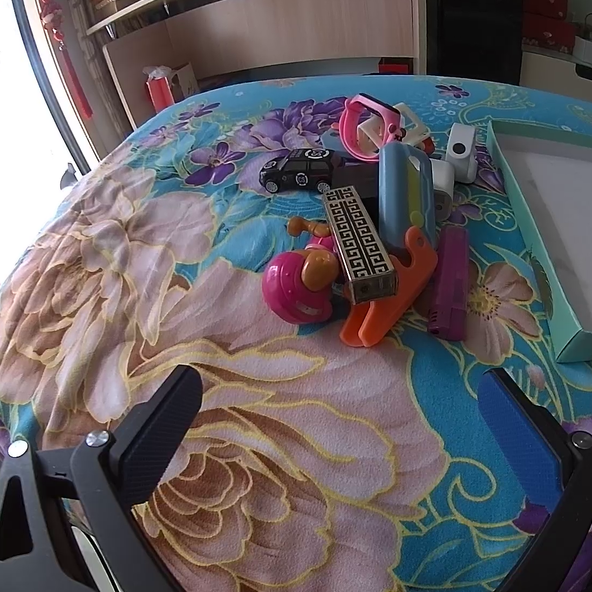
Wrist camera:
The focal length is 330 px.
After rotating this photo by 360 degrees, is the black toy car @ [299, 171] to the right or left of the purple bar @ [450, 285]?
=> left
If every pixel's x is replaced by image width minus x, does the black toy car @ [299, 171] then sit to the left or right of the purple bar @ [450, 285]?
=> right
